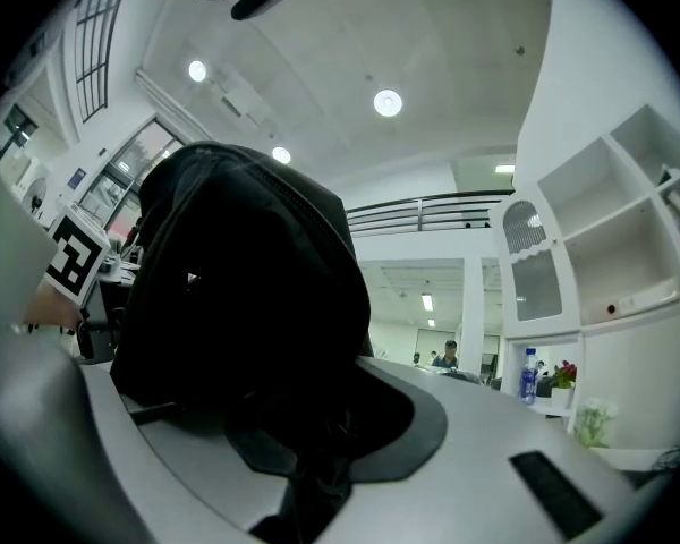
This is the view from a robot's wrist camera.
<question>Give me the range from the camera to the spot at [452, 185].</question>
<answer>about 2.55 m</answer>
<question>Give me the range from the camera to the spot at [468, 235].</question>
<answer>about 1.88 m</answer>
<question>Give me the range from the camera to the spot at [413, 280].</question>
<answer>about 3.09 m</answer>
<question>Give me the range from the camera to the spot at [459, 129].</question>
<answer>about 2.51 m</answer>
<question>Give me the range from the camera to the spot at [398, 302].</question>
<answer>about 4.03 m</answer>
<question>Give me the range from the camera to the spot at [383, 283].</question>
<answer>about 3.40 m</answer>
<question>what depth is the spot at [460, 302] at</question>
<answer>about 3.35 m</answer>
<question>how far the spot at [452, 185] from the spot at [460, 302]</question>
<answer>about 2.49 m</answer>
